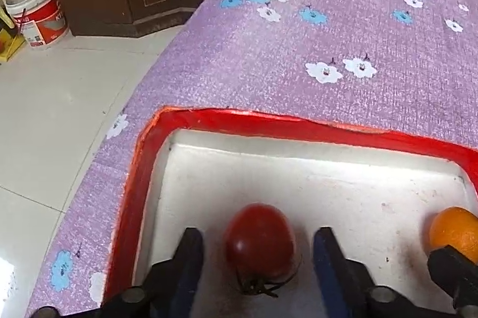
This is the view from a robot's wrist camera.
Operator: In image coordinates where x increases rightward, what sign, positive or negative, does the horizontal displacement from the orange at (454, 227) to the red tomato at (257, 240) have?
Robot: Negative.
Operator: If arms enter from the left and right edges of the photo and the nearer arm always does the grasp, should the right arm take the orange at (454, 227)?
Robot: Yes.
